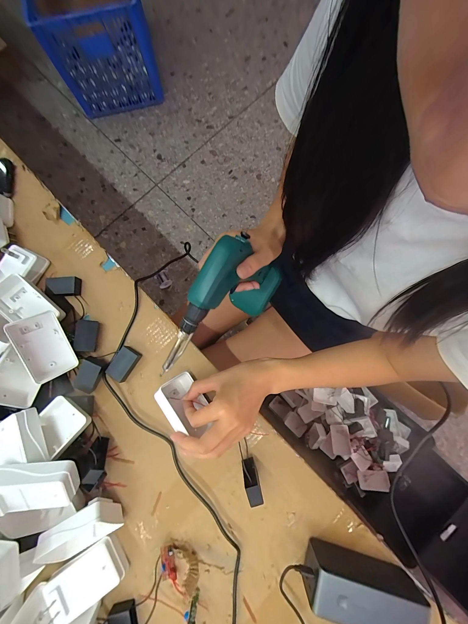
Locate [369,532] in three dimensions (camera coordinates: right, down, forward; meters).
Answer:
(0.184, 0.300, 0.329)

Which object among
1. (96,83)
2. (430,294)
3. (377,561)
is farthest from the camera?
(96,83)

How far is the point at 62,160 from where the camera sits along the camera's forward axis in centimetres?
119.7

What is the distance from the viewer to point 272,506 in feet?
1.120

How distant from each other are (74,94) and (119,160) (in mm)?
336

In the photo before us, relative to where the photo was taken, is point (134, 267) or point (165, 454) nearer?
point (165, 454)

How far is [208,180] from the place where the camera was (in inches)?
48.00

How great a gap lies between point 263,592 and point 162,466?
20.8cm

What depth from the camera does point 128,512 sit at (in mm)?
341

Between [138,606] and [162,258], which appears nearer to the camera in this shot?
[138,606]

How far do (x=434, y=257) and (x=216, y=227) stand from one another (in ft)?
3.579

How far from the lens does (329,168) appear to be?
218mm

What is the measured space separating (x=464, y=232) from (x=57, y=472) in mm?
462

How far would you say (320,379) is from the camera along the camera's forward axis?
34.8cm

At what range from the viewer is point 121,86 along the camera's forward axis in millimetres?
1042

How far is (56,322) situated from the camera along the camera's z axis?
34.9cm

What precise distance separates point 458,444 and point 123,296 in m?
1.383

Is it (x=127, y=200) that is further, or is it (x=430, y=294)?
(x=127, y=200)

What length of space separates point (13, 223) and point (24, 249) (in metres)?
0.070

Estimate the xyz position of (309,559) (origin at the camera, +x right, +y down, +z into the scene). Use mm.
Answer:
(97, 318, 311)

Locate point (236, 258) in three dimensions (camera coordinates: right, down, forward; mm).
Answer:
(3, -59, 268)

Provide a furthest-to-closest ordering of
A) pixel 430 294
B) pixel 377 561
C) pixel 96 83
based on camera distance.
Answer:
1. pixel 96 83
2. pixel 377 561
3. pixel 430 294

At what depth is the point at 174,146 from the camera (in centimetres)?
122.9
